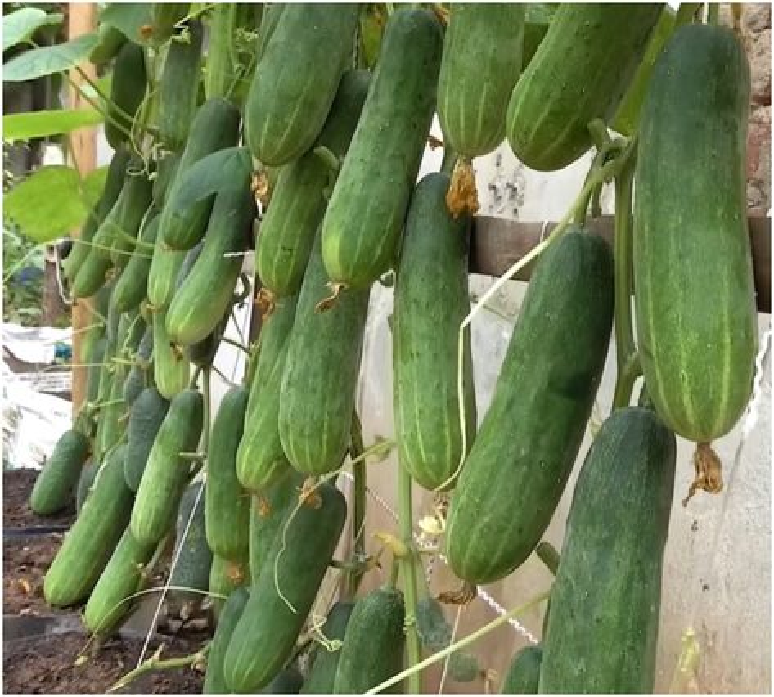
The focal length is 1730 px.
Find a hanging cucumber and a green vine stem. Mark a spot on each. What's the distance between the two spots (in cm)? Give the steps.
Hanging cucumber: at (696, 241), depth ≈ 68.0 cm
Green vine stem: at (622, 288), depth ≈ 74.4 cm
Difference in the image plane ≈ 2.6 cm
Depth difference = 74.4 − 68.0 = 6.4 cm
Straight-line distance = √(difference in the image plane² + depth difference²) = √(2.6² + 6.4²) = 6.9 cm
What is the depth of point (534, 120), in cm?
74.7
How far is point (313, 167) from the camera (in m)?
0.96
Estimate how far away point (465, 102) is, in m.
0.80
